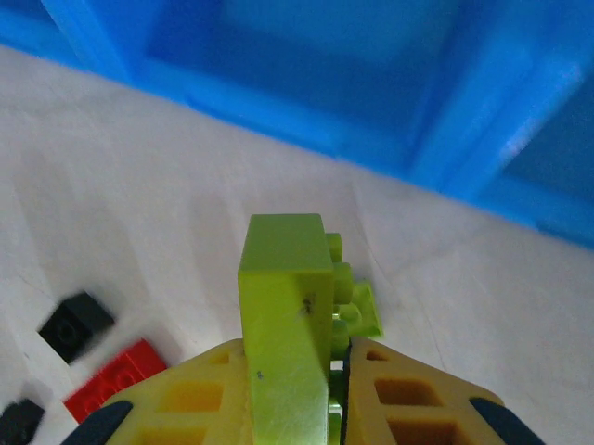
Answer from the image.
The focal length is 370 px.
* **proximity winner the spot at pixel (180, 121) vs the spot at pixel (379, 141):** the spot at pixel (379, 141)
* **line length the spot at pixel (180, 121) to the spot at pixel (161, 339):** 0.14 m
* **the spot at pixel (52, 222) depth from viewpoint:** 0.25 m
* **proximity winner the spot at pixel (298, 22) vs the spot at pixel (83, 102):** the spot at pixel (298, 22)
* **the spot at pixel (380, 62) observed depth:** 0.19 m
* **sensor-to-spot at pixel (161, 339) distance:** 0.24 m
